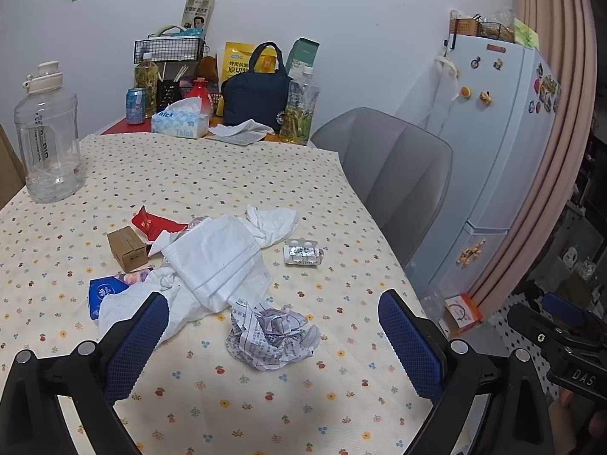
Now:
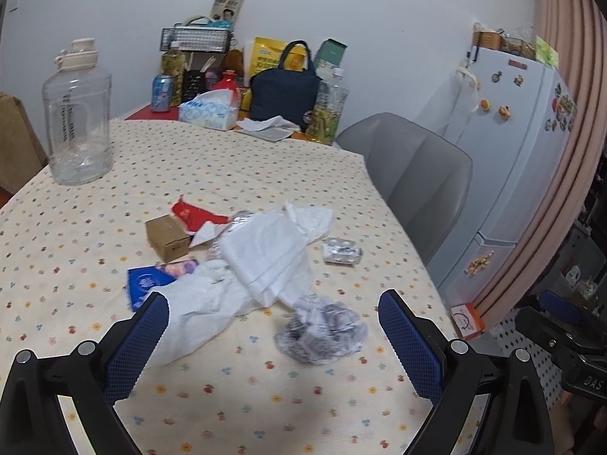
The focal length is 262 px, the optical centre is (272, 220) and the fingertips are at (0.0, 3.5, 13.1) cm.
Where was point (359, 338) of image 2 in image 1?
[309, 342]
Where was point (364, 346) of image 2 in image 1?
[319, 351]
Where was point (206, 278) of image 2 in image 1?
[156, 285]
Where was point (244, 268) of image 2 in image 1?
[189, 274]
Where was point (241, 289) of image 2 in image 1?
[189, 295]
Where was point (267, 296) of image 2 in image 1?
[216, 301]
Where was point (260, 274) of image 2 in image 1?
[206, 280]
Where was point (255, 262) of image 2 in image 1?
[200, 268]
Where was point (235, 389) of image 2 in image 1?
[185, 393]
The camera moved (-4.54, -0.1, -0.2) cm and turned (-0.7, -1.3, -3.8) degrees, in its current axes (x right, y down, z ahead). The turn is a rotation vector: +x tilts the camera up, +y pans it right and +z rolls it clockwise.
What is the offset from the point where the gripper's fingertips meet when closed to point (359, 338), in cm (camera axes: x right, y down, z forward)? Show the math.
In image 1: (309, 342)
Lens distortion: too large to triangulate
Depth ≈ 19.7 cm
Right of the camera ≈ 7.4 cm
Down from the camera ≈ 10.0 cm
Offset = (right, down, depth) - fingertips = (7.4, 10.0, 19.7) - (0.0, 3.5, 13.1) = (7.4, 6.5, 6.6) cm
Between the fingers? no
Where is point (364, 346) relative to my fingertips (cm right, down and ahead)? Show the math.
In image 1: (319, 351)
Lens distortion: too large to triangulate
Depth ≈ 22.4 cm
Right of the camera ≈ 9.0 cm
Down from the camera ≈ 12.4 cm
Offset = (right, down, depth) - fingertips = (9.0, 12.4, 22.4) - (0.0, 3.5, 13.1) = (9.0, 8.9, 9.3) cm
Between the fingers? no
